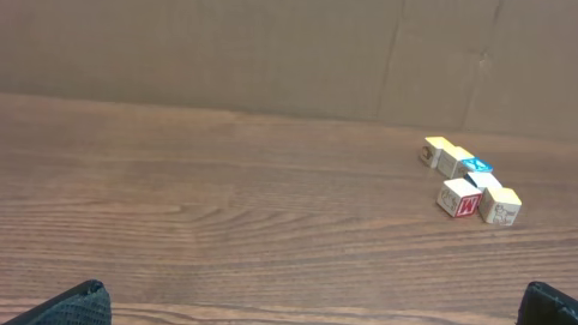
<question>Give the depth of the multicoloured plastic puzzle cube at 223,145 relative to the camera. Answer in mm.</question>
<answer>not in the image</answer>
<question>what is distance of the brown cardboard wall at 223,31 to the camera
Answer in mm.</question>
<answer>569mm</answer>
